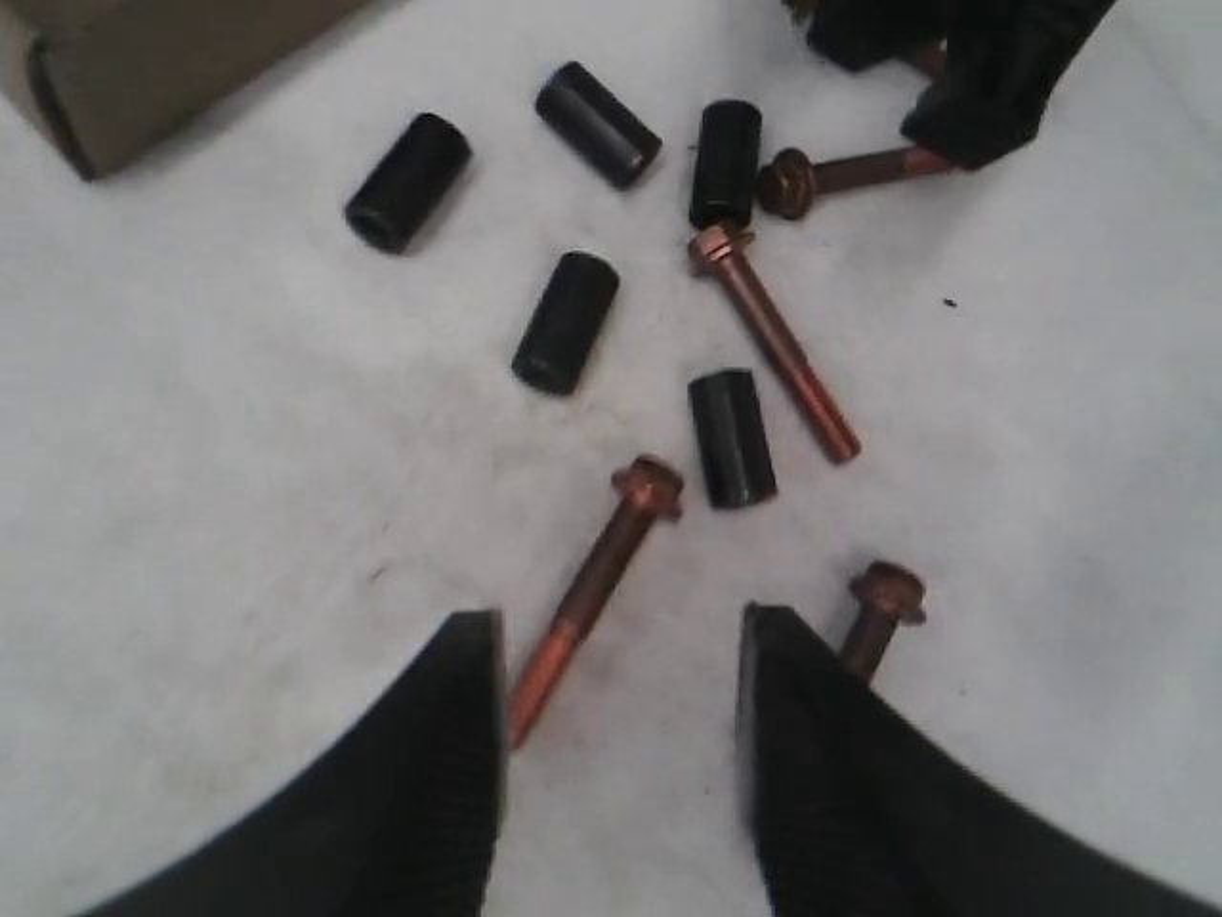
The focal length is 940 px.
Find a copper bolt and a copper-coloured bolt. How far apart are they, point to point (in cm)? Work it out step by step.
Copper bolt: at (652, 486), depth ≈ 21.8 cm
Copper-coloured bolt: at (715, 249), depth ≈ 23.7 cm
Gap in the image plane ≈ 6.1 cm
Depth gap = 23.7 - 21.8 = 1.9 cm
Distance = √(gap in the image plane² + depth gap²) = √(6.1² + 1.9²) = 6.4 cm
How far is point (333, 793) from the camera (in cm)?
7.7
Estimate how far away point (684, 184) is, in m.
0.257
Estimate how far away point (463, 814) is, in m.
0.096
